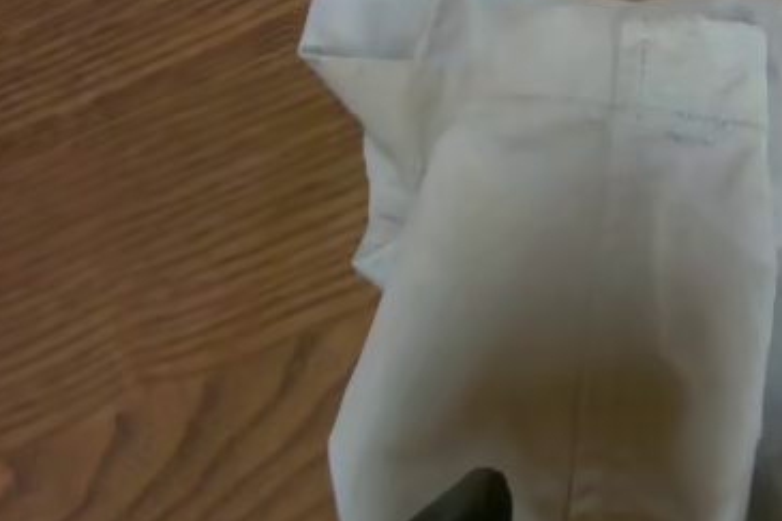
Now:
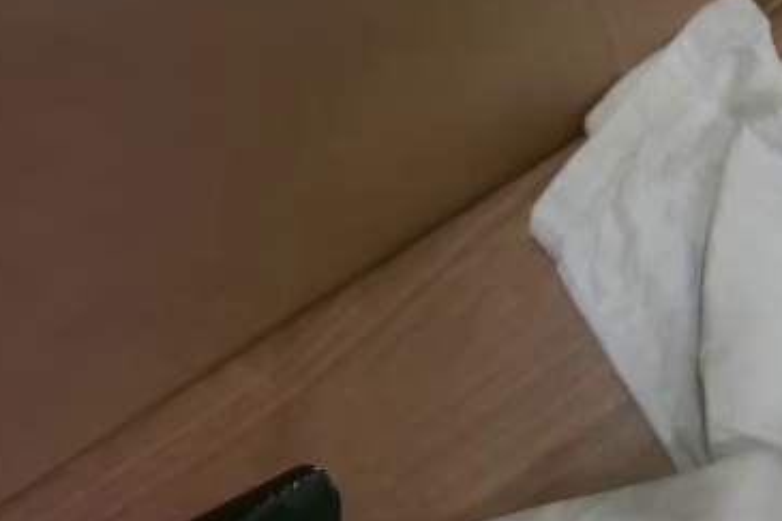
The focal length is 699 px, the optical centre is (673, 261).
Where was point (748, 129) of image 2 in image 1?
out of view
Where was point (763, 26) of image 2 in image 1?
out of view
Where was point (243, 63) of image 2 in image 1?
out of view
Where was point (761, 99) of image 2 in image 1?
out of view
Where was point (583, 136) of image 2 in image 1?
out of view
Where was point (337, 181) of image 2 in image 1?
out of view
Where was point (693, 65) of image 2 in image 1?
out of view
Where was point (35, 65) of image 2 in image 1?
out of view
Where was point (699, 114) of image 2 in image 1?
out of view
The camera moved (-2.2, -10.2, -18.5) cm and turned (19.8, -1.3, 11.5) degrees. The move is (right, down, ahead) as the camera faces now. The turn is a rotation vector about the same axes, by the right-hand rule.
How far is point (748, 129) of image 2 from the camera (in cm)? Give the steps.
Same point in image 1: out of view, so can't triangulate
Depth ~ 45.8 cm
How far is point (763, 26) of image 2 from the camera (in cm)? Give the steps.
Same point in image 1: out of view, so can't triangulate
Depth ~ 44.3 cm
